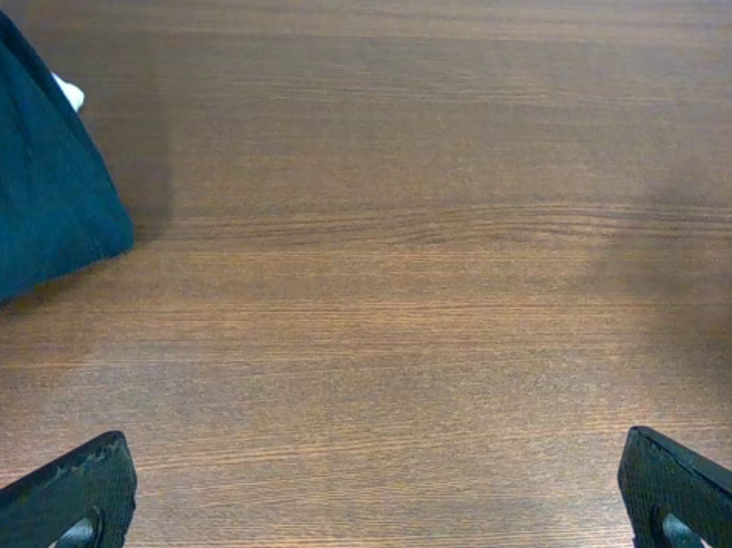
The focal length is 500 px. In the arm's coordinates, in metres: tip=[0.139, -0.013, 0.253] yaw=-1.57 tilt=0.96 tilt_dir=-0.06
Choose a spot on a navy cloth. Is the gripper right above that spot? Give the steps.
Navy cloth: at (6, 213)
Going straight down, the gripper lands at: (344, 522)
Offset right in the picture ≈ -0.231 m
Offset up in the picture ≈ 0.175 m
Picture right, in the arm's axes = (cos(yaw), sin(yaw)) = (cos(-1.57), sin(-1.57)) = (0.001, -1.000)
Picture up, in the arm's axes = (-sin(yaw), cos(yaw)) = (1.000, 0.001)
Move = offset right × picture right + offset up × picture up = -0.231 × (0.001, -1.000) + 0.175 × (1.000, 0.001) = (0.175, 0.231) m
New position = tip + move = (0.139, -0.013) + (0.175, 0.231) = (0.314, 0.218) m
Length of the move = √(0.175² + 0.231²) = 0.290 m
Lined up (within 0.02 m)? 0.290 ≥ 0.02, so no
